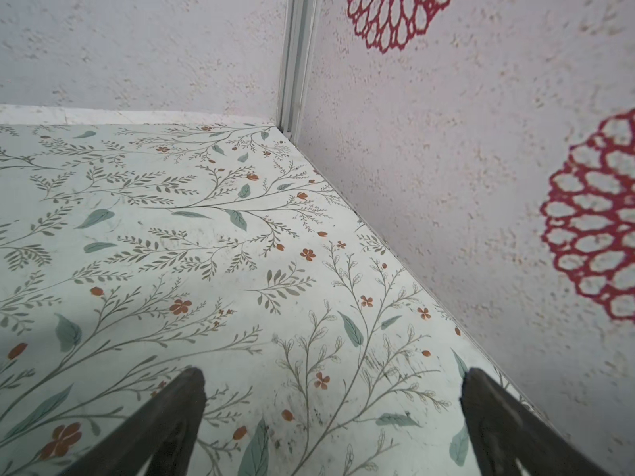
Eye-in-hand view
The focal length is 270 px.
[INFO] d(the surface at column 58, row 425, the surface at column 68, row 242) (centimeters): 14.7
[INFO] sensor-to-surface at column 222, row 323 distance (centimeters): 22.5
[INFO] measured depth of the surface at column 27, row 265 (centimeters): 22.8
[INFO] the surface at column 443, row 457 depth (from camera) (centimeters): 18.4
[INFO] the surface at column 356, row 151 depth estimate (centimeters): 43.8
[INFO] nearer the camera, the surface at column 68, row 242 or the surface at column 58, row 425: surface at column 58, row 425
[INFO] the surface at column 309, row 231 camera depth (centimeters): 32.7
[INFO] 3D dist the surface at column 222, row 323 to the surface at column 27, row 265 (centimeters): 15.9
